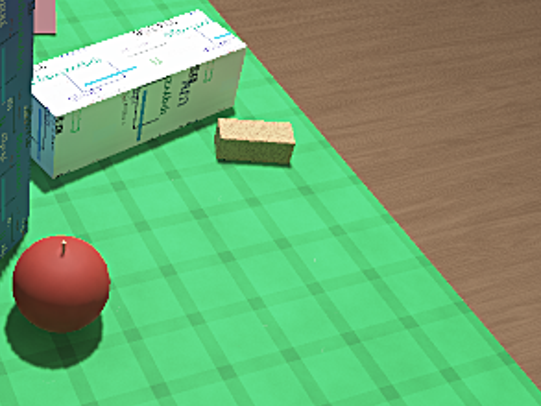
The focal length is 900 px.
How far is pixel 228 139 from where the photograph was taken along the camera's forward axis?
0.815 m

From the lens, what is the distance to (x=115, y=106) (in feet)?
2.511

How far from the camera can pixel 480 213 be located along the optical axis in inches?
85.72

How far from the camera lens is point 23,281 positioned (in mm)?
607

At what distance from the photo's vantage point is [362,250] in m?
0.778

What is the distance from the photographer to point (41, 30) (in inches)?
36.38

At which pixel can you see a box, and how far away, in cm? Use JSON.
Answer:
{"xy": [253, 141], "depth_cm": 82.0}
